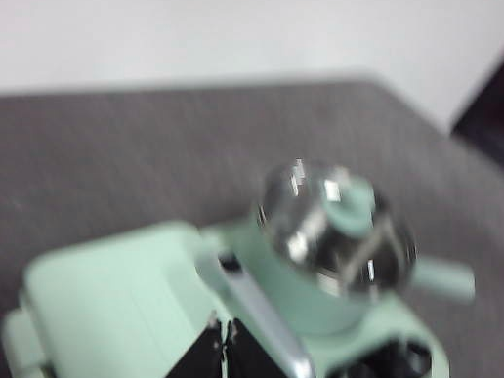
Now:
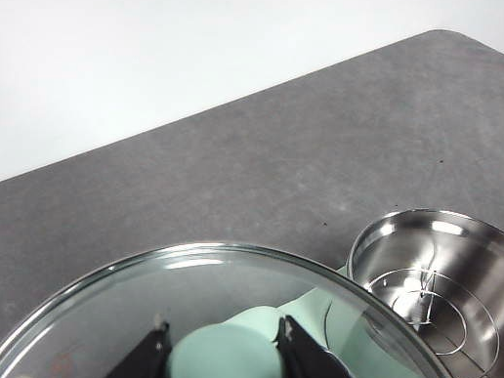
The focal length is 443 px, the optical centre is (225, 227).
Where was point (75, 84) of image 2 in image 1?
[45, 27]
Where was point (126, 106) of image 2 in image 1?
[87, 63]
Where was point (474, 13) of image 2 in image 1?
[397, 70]
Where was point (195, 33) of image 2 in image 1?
[164, 14]
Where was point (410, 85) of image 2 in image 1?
[336, 111]
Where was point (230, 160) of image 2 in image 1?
[174, 133]
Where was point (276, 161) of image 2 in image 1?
[215, 143]
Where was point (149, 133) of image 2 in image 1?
[103, 94]
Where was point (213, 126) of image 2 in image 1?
[163, 102]
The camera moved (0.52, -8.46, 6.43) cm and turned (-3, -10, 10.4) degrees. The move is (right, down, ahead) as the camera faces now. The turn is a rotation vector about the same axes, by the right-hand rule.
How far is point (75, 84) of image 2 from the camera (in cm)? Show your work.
Same point in image 1: (45, 27)
Lens distortion: small
Corrected for the turn = (45, 27) rotated by (3, 10, -10.4) degrees = (93, 39)
Parallax in y = 39 - 84 = -45 px
Pixels from centre = 39 - 227 = -188 px
Depth = (focal length * move down - pixels from centre * move ahead) / parallax = (443 * (-8.46) - (-188) * 6.43) / (-45) = (-3747.78 - (-1208.84)) / (-45) = -2538.94 / (-45) = 56.4 cm
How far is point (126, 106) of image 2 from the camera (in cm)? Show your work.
Same point in image 1: (87, 63)
Lens distortion: small
Corrected for the turn = (87, 63) rotated by (3, 10, -10.4) degrees = (138, 64)
Parallax in y = 64 - 106 = -42 px
Pixels from centre = 64 - 227 = -163 px
Depth = (focal length * move down - pixels from centre * move ahead) / parallax = (443 * (-8.46) - (-163) * 6.43) / (-42) = (-3747.78 - (-1048.09)) / (-42) = -2699.69 / (-42) = 64.3 cm
